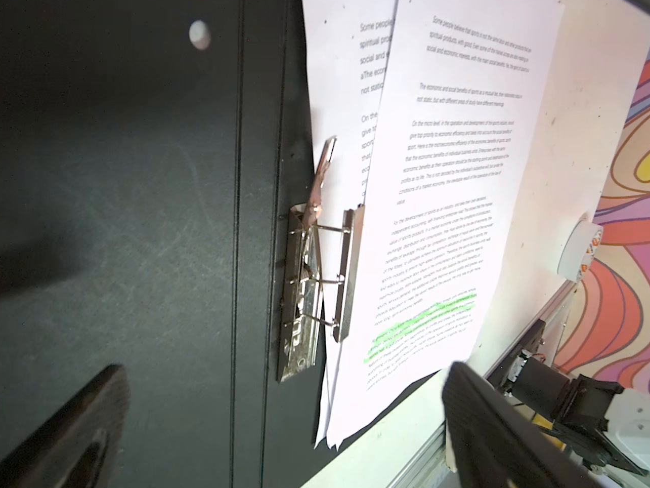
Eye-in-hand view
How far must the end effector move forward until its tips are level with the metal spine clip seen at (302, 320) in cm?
7.4 centimetres
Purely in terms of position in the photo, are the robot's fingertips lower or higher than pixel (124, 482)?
higher
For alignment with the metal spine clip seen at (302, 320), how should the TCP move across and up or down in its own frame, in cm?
right 1.4 centimetres, down 5.2 centimetres
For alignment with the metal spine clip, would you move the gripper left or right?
right
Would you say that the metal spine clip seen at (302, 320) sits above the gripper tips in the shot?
yes
